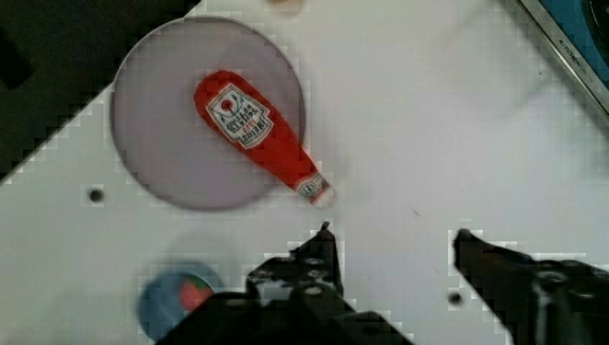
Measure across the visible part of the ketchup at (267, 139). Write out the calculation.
Physical span ≈ 6.0 cm
Edges: (251, 159), (283, 121)
Span in pixels = √((283 - 251)² + (159 - 121)²) = 50 px
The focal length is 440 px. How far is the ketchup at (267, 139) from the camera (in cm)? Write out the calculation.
Depth = focal length × physical span / span in pixels = 440 × 6.0 / 50 = 52.8 cm
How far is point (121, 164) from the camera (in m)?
0.56
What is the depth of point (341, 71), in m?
0.57
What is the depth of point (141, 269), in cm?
56.4
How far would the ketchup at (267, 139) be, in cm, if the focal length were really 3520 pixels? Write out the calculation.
Depth = focal length × physical span / span in pixels = 3520 × 6.0 / 50 = 422.4 cm
